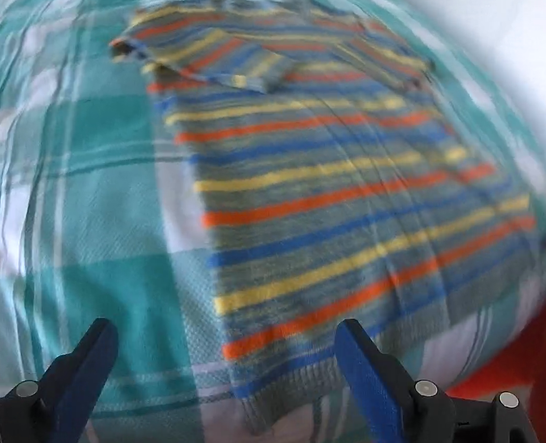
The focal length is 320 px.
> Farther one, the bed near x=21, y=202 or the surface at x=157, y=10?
The surface at x=157, y=10 is further.
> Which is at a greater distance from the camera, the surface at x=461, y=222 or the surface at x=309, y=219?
That's the surface at x=461, y=222.
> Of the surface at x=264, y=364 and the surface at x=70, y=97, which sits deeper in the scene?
The surface at x=70, y=97 is more distant.
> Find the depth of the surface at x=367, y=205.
Its depth is about 25.5 cm.
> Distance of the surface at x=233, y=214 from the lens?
Estimated at 22.0 cm.
